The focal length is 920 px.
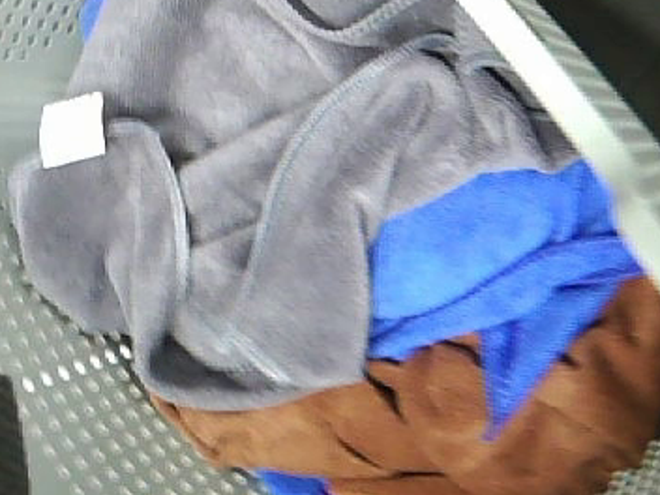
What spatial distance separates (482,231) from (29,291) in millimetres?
219

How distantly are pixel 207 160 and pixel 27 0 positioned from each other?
0.456 ft

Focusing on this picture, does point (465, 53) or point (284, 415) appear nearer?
point (465, 53)

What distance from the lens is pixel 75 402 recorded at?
1.389ft

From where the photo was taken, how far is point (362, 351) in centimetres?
40.8

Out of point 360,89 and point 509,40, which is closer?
point 509,40

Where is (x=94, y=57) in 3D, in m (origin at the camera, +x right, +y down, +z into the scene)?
(-0.107, -0.087, 0.424)

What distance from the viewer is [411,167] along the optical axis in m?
0.384

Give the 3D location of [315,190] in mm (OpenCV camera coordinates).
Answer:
(-6, -23, 376)

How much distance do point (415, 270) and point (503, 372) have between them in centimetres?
6.0

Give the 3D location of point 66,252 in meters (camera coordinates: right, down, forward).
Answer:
(-0.121, 0.002, 0.435)

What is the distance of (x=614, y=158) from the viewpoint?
0.768 ft

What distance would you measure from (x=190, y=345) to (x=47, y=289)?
7.0 cm

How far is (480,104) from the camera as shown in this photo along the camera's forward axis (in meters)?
0.363

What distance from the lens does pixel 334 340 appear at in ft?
1.325

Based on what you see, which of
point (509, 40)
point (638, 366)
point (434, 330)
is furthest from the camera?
point (434, 330)

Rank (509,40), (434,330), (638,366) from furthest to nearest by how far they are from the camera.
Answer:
(434,330) → (638,366) → (509,40)

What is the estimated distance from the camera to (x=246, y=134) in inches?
16.86

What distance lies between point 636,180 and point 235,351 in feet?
0.817

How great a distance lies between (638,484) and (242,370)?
0.603 ft

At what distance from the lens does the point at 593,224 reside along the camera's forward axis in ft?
1.157

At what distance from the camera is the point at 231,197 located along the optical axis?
0.426 metres
